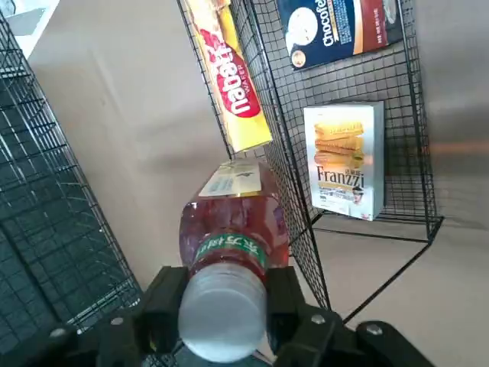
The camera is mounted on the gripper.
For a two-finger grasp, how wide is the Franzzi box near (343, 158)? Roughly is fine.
4 in
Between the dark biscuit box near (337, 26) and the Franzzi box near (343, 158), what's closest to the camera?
The dark biscuit box
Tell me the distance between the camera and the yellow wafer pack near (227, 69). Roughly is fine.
10 in
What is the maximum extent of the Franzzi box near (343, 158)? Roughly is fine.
6 in
